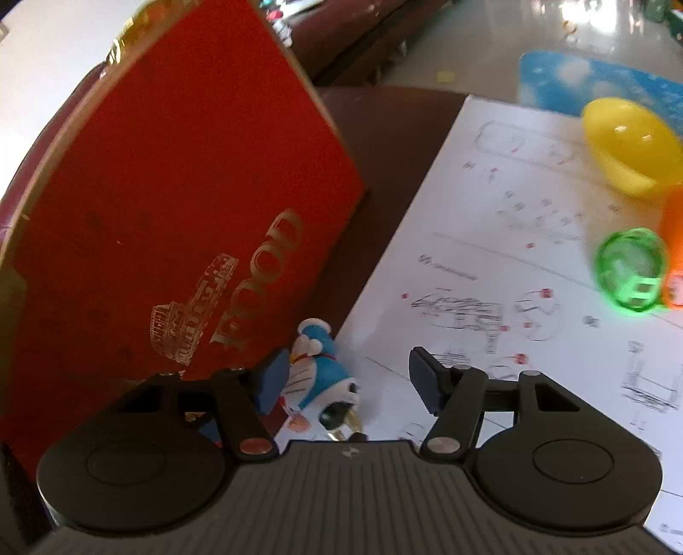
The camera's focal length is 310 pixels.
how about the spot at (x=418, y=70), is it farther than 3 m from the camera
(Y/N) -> N
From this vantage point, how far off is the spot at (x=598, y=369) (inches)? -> roughly 5.9 in
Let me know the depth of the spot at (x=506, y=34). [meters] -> roughly 1.143 m
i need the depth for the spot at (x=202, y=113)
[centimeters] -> roughly 14.8 cm
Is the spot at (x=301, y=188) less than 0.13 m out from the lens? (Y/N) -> N
